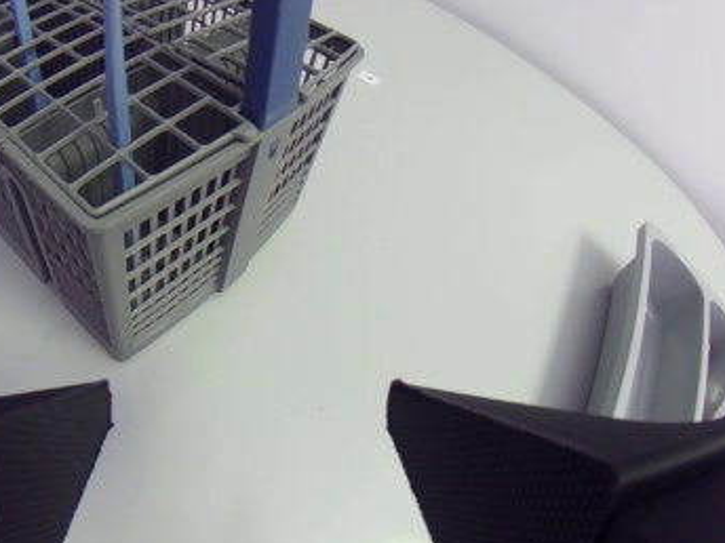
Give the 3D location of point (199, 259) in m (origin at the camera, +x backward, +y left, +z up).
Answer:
(-0.189, 0.067, 0.005)

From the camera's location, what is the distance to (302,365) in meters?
0.240

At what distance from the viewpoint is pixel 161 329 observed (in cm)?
21.1

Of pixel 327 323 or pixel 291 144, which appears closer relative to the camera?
pixel 291 144

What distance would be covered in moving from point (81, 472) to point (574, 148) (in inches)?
20.49

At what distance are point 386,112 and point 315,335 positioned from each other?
8.40 inches

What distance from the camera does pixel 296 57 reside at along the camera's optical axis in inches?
5.32

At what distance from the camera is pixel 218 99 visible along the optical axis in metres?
0.151

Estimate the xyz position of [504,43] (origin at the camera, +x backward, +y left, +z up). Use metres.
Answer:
(-0.577, -0.206, 0.301)

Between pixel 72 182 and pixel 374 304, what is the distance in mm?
186

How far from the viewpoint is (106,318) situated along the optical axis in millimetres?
165

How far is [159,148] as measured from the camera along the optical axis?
0.135m

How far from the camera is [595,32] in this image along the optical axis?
1.665 feet

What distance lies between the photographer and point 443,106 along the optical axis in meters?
0.416

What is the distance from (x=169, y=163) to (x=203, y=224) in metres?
0.032

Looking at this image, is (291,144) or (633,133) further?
(633,133)

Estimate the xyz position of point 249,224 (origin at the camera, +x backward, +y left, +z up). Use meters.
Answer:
(-0.200, 0.048, 0.020)

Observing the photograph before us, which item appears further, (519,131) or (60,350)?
(519,131)

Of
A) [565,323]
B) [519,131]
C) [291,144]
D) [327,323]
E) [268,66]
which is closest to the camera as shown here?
[268,66]

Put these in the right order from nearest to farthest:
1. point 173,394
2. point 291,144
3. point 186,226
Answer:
point 186,226
point 291,144
point 173,394

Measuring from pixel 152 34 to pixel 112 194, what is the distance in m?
0.077

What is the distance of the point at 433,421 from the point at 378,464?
0.155 metres

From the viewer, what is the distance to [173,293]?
0.192m
